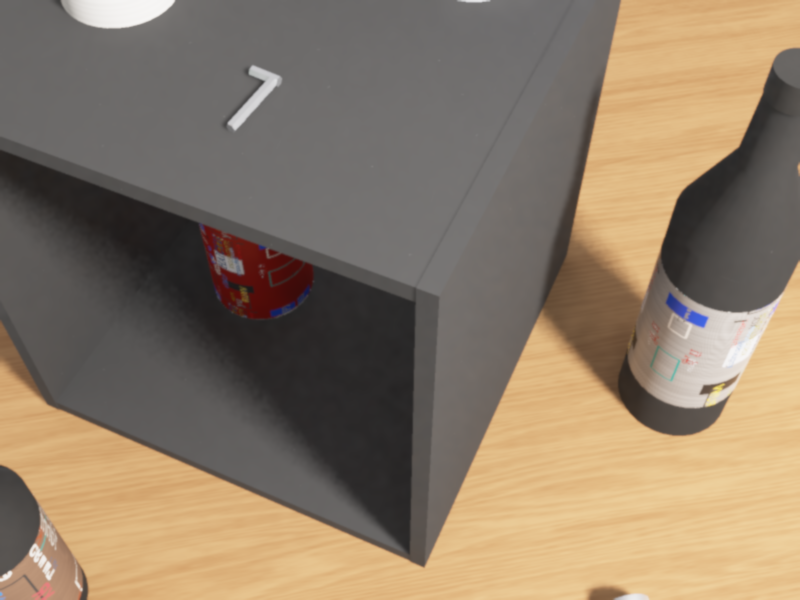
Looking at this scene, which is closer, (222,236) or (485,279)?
(485,279)

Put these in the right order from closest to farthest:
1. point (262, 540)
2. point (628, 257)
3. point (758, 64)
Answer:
point (262, 540) → point (628, 257) → point (758, 64)

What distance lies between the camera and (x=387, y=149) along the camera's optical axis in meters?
0.474

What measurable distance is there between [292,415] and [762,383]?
336mm

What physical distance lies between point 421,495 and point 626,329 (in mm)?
262

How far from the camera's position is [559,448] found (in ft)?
2.359

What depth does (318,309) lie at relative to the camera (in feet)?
2.538

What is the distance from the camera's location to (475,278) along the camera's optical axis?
48.7 cm

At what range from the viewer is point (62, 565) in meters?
0.608

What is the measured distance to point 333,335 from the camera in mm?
760

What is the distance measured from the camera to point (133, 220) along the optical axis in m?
0.741

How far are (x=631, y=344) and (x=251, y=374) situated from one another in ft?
0.868

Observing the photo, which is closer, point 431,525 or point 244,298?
point 431,525

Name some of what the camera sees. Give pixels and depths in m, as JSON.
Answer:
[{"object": "hex key", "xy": [256, 98], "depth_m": 0.486}]

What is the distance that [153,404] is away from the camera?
727 mm

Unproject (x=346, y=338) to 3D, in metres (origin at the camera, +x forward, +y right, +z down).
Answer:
(0.759, -0.039, 0.028)

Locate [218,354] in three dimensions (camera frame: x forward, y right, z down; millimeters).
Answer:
(751, -130, 39)

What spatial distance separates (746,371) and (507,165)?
1.209ft
